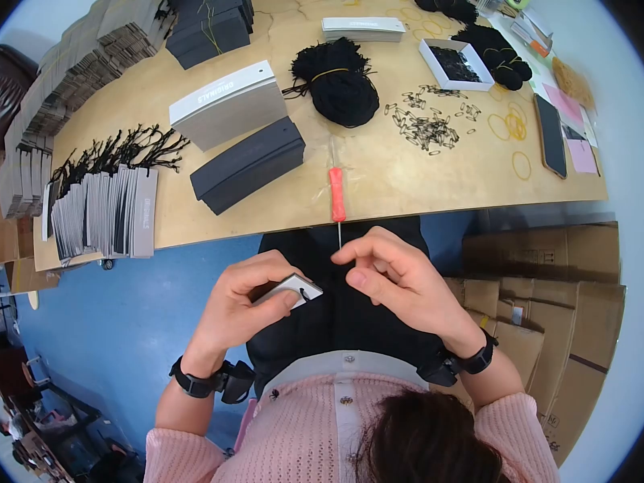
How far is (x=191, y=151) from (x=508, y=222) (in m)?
1.07

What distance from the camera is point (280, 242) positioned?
48.0 centimetres

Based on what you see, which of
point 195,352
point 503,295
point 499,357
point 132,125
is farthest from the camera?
point 503,295

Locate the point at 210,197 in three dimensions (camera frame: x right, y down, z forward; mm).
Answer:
(-123, -50, 251)

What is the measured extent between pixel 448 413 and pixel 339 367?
195 mm

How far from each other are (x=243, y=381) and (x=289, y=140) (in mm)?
280

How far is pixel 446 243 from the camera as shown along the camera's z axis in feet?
3.41

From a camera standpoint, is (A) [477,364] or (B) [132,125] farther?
(B) [132,125]

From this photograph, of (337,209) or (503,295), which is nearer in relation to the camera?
(337,209)

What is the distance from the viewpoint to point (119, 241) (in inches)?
10.62

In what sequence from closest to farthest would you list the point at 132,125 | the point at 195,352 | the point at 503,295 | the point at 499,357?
the point at 195,352, the point at 499,357, the point at 132,125, the point at 503,295

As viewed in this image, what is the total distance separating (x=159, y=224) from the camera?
11.72 inches

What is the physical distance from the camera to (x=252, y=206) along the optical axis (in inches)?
11.64

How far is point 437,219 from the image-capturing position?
1.04 metres

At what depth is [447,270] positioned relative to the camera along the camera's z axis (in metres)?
0.96

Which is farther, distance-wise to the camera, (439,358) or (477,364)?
(439,358)

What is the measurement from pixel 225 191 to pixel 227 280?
104 mm

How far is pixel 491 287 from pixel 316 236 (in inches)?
24.78

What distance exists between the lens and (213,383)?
0.801 ft

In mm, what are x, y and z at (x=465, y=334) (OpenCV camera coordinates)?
(149, 94, 211)

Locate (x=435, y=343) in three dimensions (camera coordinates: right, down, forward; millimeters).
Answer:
(148, 131, 277)

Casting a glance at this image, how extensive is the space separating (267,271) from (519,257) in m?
0.88

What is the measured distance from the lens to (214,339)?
211mm
